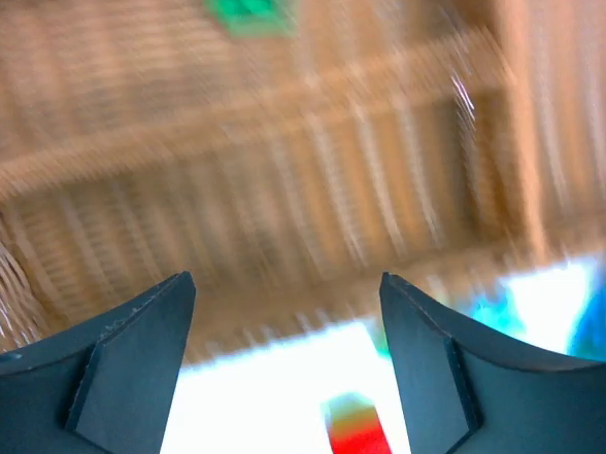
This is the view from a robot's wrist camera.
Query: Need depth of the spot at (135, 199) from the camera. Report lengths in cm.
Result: Roughly 21.9 centimetres
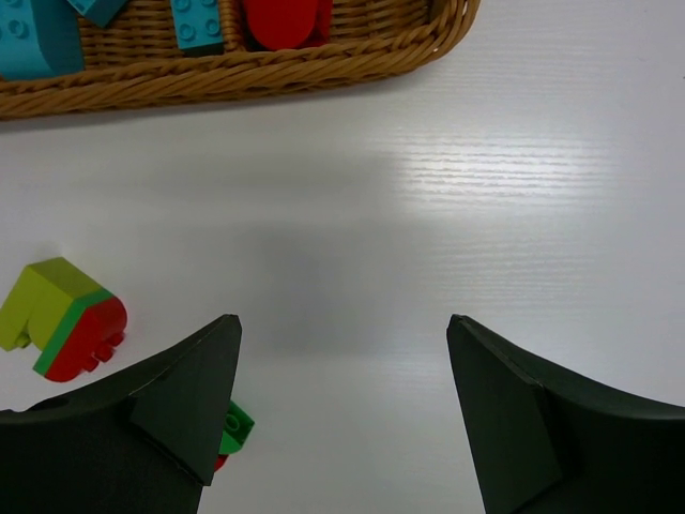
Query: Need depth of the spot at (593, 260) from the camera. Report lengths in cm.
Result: Roughly 27.6 centimetres
